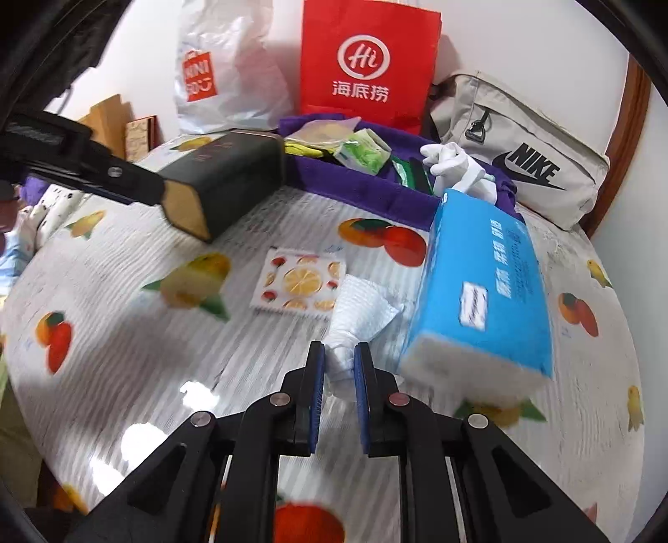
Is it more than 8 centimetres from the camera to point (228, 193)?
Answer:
yes
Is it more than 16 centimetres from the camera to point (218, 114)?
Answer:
yes
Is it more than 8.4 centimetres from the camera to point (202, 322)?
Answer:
yes
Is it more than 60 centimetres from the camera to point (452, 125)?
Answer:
no
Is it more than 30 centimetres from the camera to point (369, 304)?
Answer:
no
